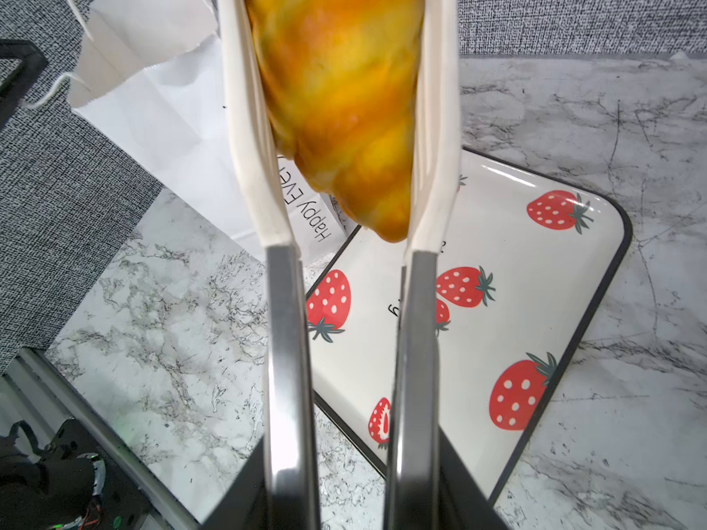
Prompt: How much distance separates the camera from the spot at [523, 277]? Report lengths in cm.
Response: 32.5 cm

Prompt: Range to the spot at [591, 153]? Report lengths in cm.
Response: 35.9 cm

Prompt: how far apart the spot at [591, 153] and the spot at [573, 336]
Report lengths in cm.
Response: 22.6 cm

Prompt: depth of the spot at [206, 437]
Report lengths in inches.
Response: 14.7 in

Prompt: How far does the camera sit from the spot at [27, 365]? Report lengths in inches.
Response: 20.6 in

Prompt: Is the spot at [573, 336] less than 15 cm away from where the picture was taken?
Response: nope

